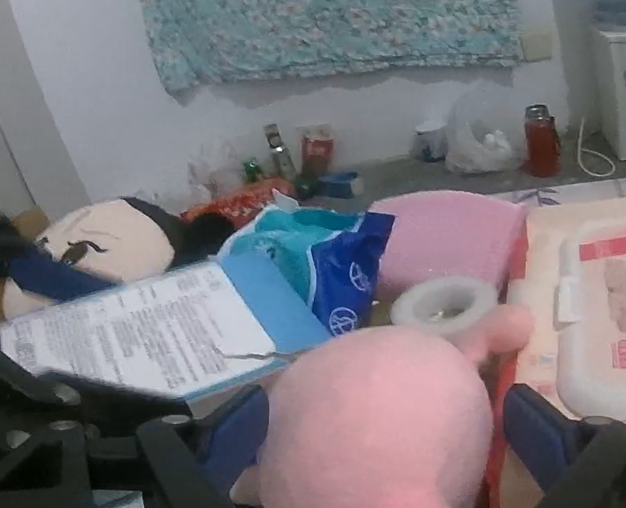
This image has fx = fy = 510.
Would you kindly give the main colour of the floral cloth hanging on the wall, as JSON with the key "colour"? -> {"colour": "teal"}
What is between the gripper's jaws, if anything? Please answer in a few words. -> A pink plush toy
Please tell me the depth of the tape roll at (445, 307) as seen from the camera. -> It's 0.209m away.
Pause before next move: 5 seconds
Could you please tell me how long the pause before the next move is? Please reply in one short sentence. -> The pause before the next move is 5 seconds.
Let me know the depth of point (220, 399). -> Maybe 0.184m.
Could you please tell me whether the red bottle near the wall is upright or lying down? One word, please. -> Upright
